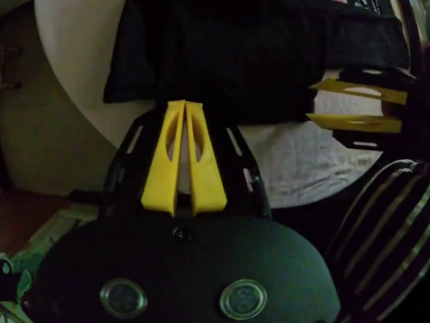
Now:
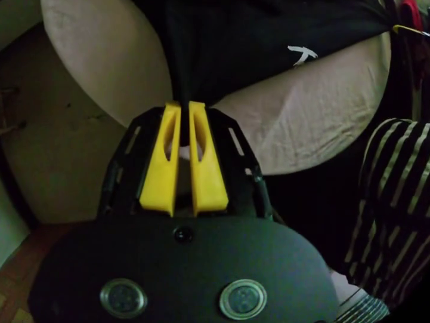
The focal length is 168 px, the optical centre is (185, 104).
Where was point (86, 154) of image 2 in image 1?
[70, 128]
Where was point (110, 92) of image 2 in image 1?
[66, 57]
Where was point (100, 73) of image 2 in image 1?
[63, 35]
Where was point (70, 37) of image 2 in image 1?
out of view
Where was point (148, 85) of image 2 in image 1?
[104, 58]
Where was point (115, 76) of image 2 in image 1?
[76, 41]
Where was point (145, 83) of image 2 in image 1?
[102, 54]
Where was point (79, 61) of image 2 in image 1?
[49, 20]
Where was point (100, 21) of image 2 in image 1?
out of view
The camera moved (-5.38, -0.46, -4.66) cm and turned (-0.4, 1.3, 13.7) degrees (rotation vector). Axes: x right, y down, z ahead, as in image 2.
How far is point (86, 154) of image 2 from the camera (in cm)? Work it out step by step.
Same point in image 1: (70, 128)
Lens distortion: too large to triangulate
Depth by eye ~ 94.7 cm
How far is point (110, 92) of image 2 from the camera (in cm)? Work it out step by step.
Same point in image 1: (66, 57)
Lens distortion: too large to triangulate
Depth by eye ~ 20.7 cm
